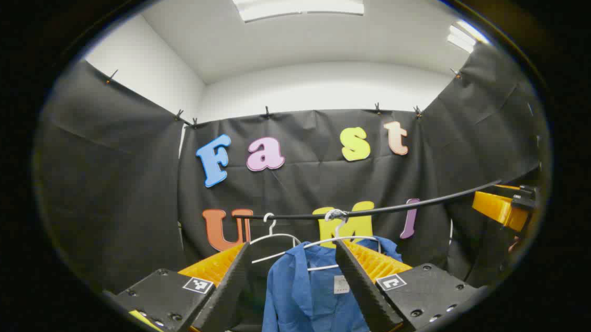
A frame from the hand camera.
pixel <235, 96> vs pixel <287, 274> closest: Pixel <287, 274>.
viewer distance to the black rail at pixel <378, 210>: 353 mm.
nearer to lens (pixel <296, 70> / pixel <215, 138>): Pixel <215, 138>.
